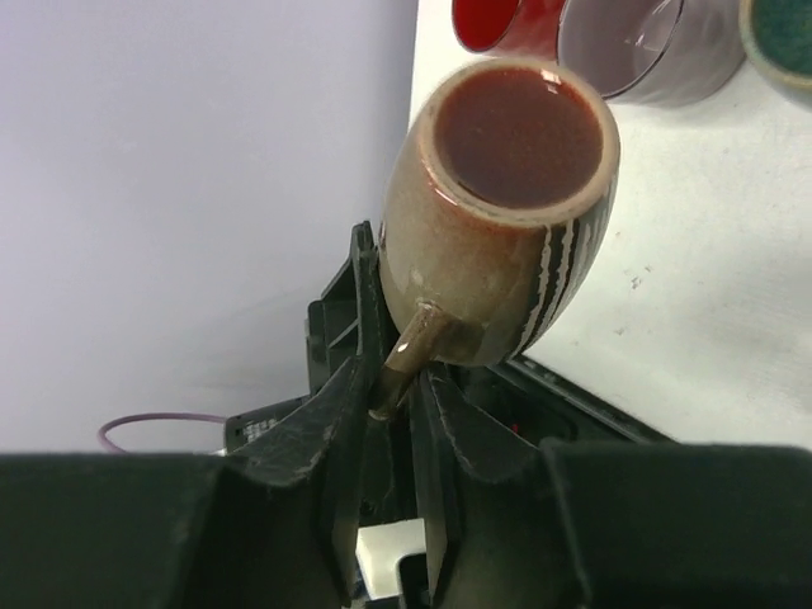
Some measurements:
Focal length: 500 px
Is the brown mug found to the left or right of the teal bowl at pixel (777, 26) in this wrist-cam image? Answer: left
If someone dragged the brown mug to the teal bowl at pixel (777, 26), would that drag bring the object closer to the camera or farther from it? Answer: farther
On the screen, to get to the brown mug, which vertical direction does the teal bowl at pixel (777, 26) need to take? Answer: down
